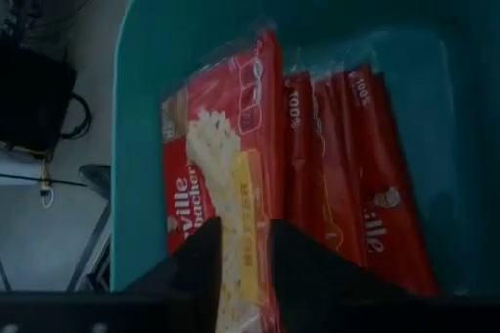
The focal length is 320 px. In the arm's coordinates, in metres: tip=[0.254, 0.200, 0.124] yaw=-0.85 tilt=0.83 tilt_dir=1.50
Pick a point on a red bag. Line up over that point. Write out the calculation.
Red bag: pixel (343, 238)
Spot straight below the gripper: (354, 239)
Error right in the picture ≈ 0.015 m, after correcting for the viewing angle (in raw pixels, the point is left of the landing spot)
Error up in the picture ≈ -0.001 m
Picture right, in the arm's axes = (cos(yaw), sin(yaw)) = (cos(-0.85), sin(-0.85)) = (0.660, -0.751)
Picture up, in the arm's axes = (-sin(yaw), cos(yaw)) = (0.751, 0.660)
Move = error right × picture right + error up × picture up = 0.015 × (0.660, -0.751) + (-0.001) × (0.751, 0.660) = (0.009, -0.012) m
Target = tip + move = (0.254, 0.200) + (0.009, -0.012) = (0.263, 0.188) m
Distance to move = √(0.009² + (-0.012)²) = 0.015 m
Lined up to begin with (within 0.02 m)? 0.015 < 0.02, so yes
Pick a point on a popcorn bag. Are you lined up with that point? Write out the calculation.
Popcorn bag: pixel (224, 120)
Spot straight below the gripper: (354, 239)
Error right in the picture ≈ -0.023 m
Error up in the picture ≈ 0.053 m
Picture right, in the arm's axes = (cos(yaw), sin(yaw)) = (cos(-0.85), sin(-0.85)) = (0.660, -0.751)
Picture up, in the arm's axes = (-sin(yaw), cos(yaw)) = (0.751, 0.660)
Move = error right × picture right + error up × picture up = -0.023 × (0.660, -0.751) + 0.053 × (0.751, 0.660) = (0.025, 0.052) m
Target = tip + move = (0.254, 0.200) + (0.025, 0.052) = (0.279, 0.252) m
Distance to move = √(0.025² + 0.052²) = 0.058 m
Lined up (within 0.02 m)? 0.058 ≥ 0.02, so no
